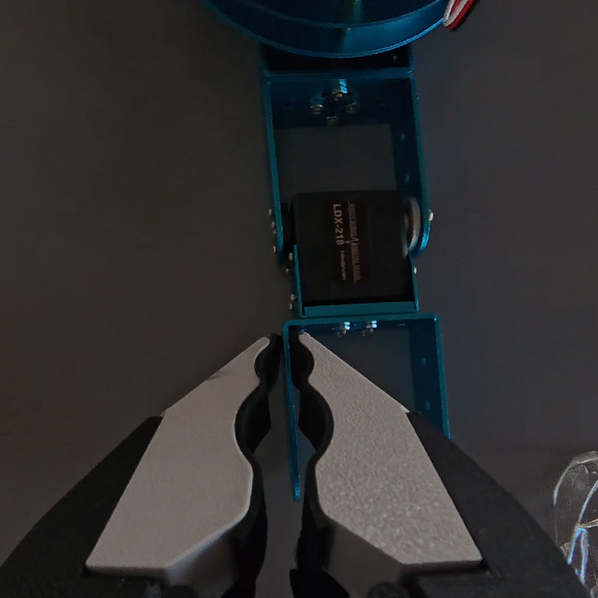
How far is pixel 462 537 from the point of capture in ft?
0.204

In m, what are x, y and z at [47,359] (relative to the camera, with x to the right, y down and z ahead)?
(-0.099, 0.025, 0.154)

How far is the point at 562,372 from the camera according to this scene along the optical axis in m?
0.170

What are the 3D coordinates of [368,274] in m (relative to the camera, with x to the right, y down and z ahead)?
(0.024, -0.007, 0.150)

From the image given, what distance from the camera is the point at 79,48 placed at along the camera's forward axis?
18.8cm

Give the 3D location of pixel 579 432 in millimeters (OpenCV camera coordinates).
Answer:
(116, 57, 164)

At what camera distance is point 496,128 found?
0.195 meters

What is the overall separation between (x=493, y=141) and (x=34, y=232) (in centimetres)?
19.5

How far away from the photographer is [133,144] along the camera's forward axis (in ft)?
0.588

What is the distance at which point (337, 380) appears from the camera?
0.105 meters

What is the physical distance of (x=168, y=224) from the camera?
172 millimetres

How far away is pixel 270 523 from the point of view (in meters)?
0.145

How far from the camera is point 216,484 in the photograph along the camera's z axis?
0.072 metres
